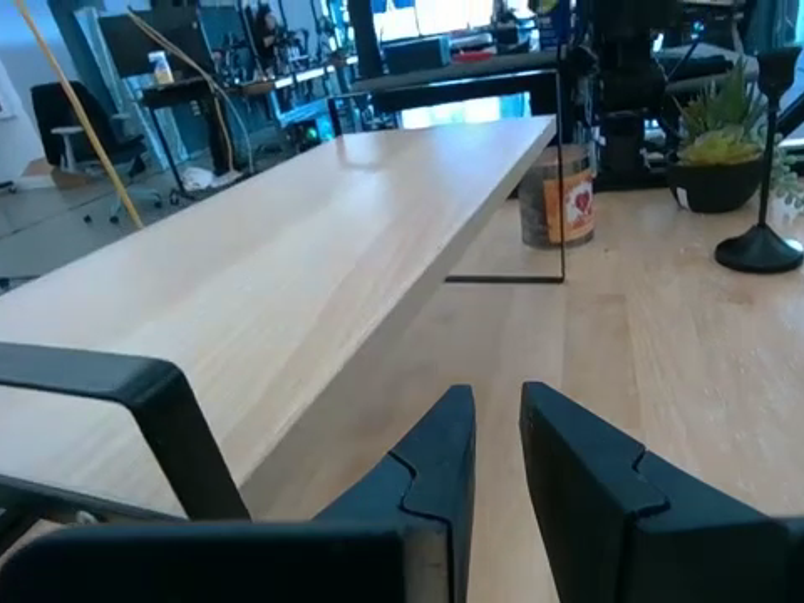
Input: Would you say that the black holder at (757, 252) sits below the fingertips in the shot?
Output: no
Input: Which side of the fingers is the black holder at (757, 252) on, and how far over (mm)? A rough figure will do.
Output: right 260
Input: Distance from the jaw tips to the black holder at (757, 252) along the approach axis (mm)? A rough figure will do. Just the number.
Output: 354
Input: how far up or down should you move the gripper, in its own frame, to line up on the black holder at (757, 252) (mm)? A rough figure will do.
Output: down 57
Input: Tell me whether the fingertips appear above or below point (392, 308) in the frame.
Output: below
